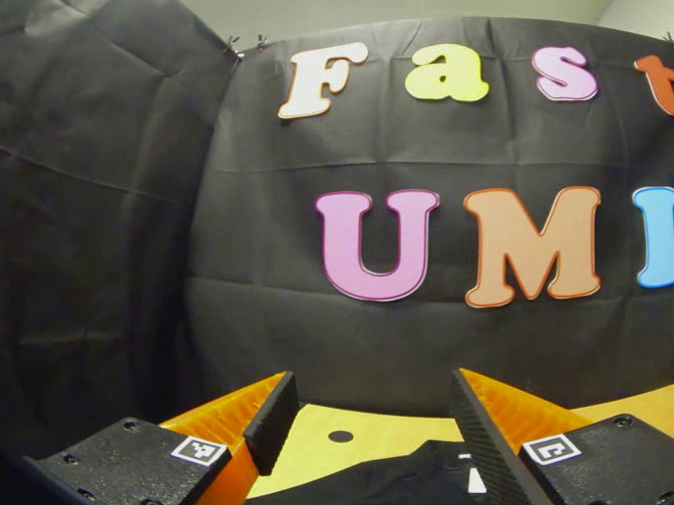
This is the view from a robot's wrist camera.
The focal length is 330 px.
The table at (336, 458) and the point at (560, 230): distance? Roughly is fine.
Answer:
Approx. 70cm
What's the spatial distance between the point at (512, 268) and the point at (560, 150)? Roughly is fine.
Answer:
Approx. 34cm
From this vantage point, how far off is the table at (336, 458)? Roughly is fine.
Answer:
Approx. 49cm
The point at (542, 189) — depth? Roughly is fine.
Answer:
Approx. 59cm
What's the camera's distance to the point at (560, 150)? Roughly is fine.
Answer:
Approx. 57cm
